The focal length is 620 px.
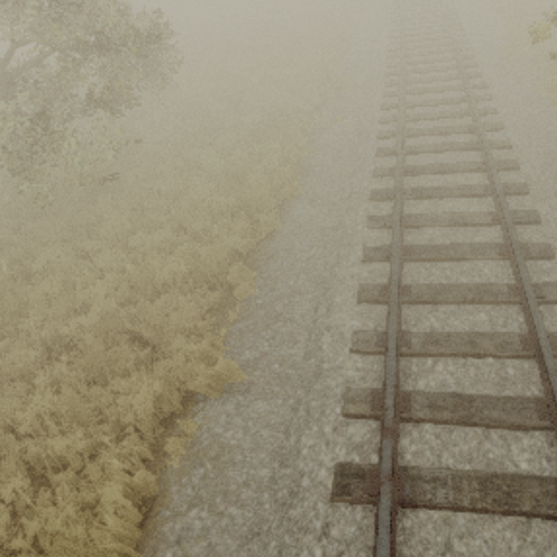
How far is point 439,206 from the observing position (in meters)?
10.3

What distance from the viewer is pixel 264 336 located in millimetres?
8077

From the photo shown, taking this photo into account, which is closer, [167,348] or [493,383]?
[493,383]

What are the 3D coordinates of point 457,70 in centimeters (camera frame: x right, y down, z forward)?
(481, -570, 1721)

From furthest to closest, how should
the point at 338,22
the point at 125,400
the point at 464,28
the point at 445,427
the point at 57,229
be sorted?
the point at 338,22 → the point at 464,28 → the point at 57,229 → the point at 125,400 → the point at 445,427

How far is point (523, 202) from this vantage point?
10066 millimetres

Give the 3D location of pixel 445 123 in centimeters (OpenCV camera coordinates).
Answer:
(358, -340, 1372)

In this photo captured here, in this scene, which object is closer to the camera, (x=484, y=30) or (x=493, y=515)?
(x=493, y=515)

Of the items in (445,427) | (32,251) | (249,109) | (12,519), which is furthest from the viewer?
(249,109)

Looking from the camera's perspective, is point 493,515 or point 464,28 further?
point 464,28

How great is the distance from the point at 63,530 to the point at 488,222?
7124mm

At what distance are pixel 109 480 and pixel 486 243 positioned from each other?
592 centimetres

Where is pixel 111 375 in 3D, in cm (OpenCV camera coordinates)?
(-229, 131, 833)

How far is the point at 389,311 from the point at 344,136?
25.0 feet

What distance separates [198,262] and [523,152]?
639 centimetres

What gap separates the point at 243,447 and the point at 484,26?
20.7 metres

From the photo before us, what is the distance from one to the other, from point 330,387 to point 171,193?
26.3 feet

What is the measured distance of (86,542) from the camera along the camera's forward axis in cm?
595

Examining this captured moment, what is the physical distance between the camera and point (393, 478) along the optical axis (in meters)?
5.68

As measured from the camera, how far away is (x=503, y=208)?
31.1 ft

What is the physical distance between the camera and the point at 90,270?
11.1 meters

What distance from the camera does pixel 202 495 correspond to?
601cm

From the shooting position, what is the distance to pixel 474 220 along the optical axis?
380 inches
